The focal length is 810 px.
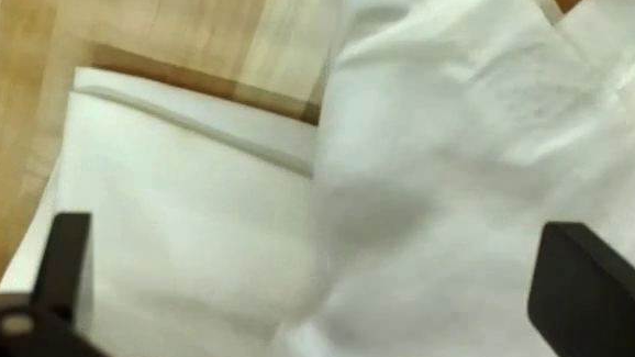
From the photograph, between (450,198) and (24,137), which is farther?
(24,137)

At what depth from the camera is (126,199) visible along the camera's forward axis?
0.320 metres

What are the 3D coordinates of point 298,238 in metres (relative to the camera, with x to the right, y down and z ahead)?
(-0.008, 0.023, 0.306)

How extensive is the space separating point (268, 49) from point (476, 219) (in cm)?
9.9

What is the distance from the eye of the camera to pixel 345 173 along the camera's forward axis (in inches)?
9.55

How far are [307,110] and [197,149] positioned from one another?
44 millimetres

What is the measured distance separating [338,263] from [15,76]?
0.170 metres

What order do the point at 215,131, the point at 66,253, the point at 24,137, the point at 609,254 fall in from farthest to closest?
the point at 24,137 → the point at 215,131 → the point at 609,254 → the point at 66,253

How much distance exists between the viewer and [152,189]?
1.026 ft

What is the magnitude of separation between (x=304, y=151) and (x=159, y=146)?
0.184 feet

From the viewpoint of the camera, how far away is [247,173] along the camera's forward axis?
11.80 inches

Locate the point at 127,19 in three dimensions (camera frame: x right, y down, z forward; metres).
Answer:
(-0.072, -0.061, 0.301)

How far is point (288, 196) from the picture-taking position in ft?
0.983

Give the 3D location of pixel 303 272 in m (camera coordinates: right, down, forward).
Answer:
(-0.006, 0.036, 0.310)

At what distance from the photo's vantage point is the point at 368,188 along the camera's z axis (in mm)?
242

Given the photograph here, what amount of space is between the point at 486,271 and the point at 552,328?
7.6 cm

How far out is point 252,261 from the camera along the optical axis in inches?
12.38

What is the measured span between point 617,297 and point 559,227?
0.023 metres

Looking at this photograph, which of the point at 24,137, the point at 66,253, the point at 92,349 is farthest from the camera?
the point at 24,137

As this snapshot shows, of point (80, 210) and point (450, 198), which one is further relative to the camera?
point (80, 210)

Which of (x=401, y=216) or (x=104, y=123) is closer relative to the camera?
(x=401, y=216)

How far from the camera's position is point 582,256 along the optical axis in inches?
6.08

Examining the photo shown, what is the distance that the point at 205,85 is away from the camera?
0.304 meters
